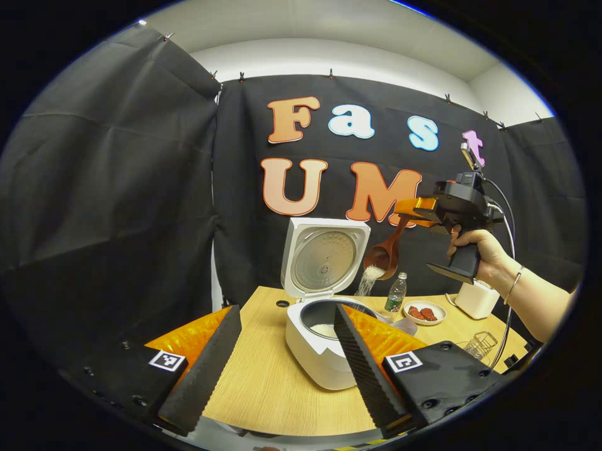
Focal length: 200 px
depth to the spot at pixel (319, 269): 51.7 cm
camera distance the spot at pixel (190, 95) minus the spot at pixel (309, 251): 16.8 cm
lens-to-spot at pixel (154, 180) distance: 56.7 cm
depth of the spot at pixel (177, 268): 72.4 cm
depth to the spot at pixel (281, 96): 86.6 cm
